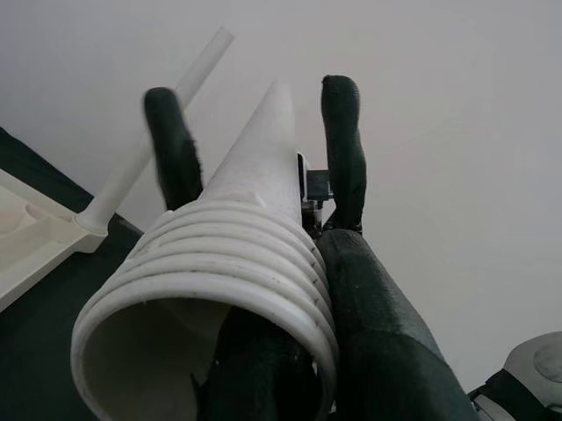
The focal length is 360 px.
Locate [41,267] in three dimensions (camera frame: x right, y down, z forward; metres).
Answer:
(-0.258, 0.058, 0.383)

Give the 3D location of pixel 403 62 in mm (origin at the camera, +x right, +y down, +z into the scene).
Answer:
(224, -281, 661)

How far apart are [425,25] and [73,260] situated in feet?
2.306

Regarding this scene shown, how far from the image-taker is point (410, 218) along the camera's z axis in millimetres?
693

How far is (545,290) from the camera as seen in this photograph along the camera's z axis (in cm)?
71.4

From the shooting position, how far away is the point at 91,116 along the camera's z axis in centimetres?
72.1

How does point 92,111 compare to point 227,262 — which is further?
point 92,111

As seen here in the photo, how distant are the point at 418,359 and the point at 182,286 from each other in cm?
4.1

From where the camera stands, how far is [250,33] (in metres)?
0.693

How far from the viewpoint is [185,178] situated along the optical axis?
13.8 cm

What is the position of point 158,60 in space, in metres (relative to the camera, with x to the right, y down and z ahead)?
(-0.250, -0.308, 0.717)

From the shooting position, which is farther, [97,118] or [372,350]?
[97,118]

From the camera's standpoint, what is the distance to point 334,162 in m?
0.141

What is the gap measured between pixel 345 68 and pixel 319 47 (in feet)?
0.219

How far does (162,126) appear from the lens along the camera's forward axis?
13.6cm

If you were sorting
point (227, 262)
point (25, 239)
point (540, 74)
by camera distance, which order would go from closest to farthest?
point (227, 262)
point (25, 239)
point (540, 74)

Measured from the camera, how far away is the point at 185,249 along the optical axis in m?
0.065

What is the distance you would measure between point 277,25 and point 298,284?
0.728m

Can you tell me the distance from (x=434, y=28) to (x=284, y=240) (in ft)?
2.413

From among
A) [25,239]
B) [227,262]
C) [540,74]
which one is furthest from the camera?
[540,74]

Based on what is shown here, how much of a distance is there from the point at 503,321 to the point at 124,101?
0.892 meters

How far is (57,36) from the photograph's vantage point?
0.695m

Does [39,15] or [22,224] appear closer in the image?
[22,224]
